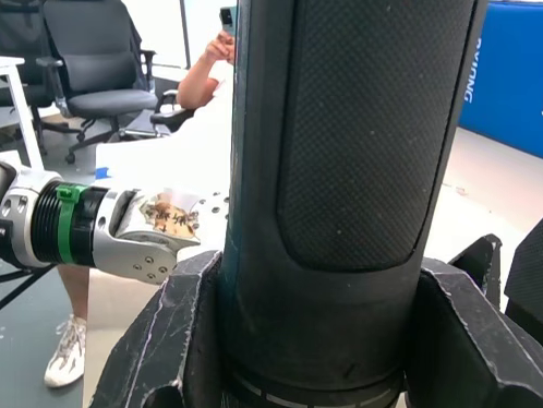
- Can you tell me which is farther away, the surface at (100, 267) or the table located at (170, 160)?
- the table located at (170, 160)
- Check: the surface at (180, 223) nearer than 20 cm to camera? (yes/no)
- no
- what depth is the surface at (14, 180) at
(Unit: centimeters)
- about 28.2 cm
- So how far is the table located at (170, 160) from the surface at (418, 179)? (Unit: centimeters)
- about 54.7 cm
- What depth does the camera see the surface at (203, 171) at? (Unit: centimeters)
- about 54.7 cm
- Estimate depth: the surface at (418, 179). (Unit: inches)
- about 2.4 in
